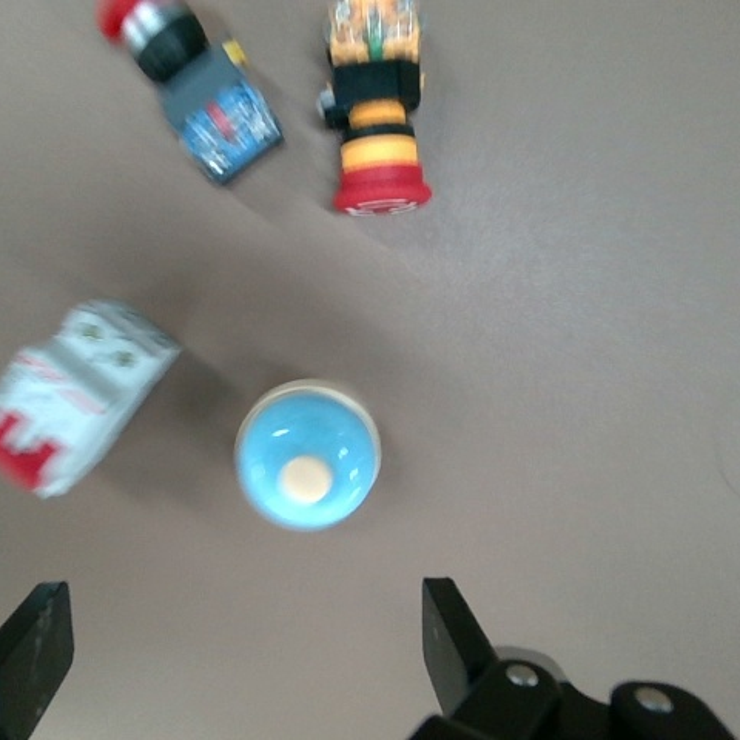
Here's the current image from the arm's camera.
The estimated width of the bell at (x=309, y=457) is 6.3 cm.
